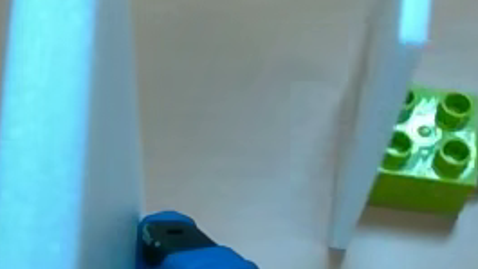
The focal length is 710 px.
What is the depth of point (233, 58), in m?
0.260
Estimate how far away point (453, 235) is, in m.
0.224
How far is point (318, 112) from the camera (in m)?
0.248
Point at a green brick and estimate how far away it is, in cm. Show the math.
Pixel: (437, 154)
Opposite edges: (423, 212), (466, 95)
Apparent size = √((466 − 423)² + (212 − 95)²) = 125 px
Actual size ≈ 3.8 cm
Depth = focal length × actual size ÷ apparent size = 710 × 3.8 ÷ 125 = 21.6 cm
